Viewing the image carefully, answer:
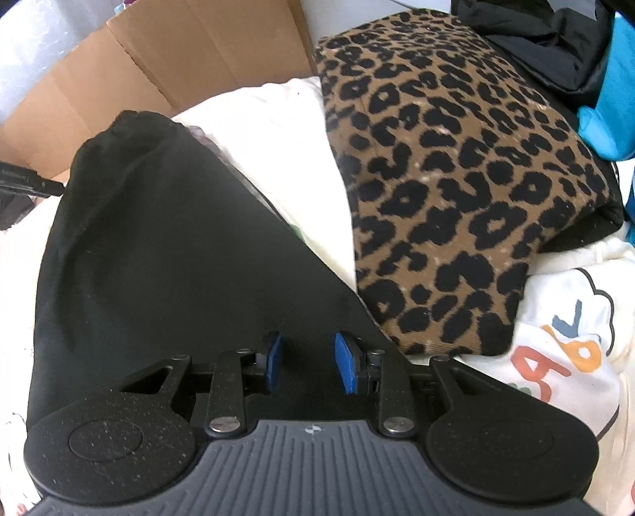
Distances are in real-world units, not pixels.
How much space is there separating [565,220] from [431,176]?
8.9cm

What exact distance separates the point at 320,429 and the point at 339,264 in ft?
0.455

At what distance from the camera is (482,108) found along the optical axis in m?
0.157

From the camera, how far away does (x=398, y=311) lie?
15.6 cm

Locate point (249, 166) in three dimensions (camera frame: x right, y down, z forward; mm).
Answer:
(-63, -94, 257)

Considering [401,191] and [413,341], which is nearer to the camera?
[413,341]

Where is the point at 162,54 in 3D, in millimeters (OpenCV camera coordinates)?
(-216, -297, 285)

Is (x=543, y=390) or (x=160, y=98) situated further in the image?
(x=160, y=98)

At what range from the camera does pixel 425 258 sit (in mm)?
160

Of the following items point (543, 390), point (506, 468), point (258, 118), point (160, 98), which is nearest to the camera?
point (506, 468)

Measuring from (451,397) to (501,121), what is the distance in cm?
18.6

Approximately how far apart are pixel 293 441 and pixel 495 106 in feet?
0.743

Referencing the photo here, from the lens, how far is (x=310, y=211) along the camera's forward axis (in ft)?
0.706

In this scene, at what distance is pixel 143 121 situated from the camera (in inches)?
11.68

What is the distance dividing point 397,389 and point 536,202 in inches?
5.54

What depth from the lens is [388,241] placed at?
171 millimetres

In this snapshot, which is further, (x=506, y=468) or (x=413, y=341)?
(x=413, y=341)

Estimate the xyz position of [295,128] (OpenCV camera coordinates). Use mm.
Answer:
(-22, -139, 270)

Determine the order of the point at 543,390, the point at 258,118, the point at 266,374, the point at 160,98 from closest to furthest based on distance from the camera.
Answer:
the point at 266,374, the point at 543,390, the point at 258,118, the point at 160,98

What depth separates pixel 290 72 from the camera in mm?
334

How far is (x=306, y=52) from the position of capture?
312 millimetres

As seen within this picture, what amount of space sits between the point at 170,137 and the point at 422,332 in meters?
0.310

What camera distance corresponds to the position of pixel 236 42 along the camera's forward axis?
286 mm
